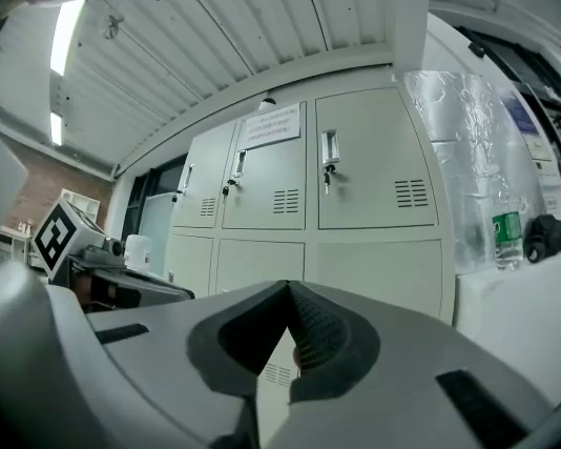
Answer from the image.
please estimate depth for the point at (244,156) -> The point at (244,156) sits about 49.3 cm away.
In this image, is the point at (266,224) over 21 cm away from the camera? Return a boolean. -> true
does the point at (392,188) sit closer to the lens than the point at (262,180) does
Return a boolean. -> true
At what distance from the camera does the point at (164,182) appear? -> Looks like 230.3 cm.
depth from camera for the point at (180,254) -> It's 54.9 cm away.
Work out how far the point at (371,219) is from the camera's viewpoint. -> Estimated at 30.6 cm.
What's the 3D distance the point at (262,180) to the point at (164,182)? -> Roughly 271.3 cm.
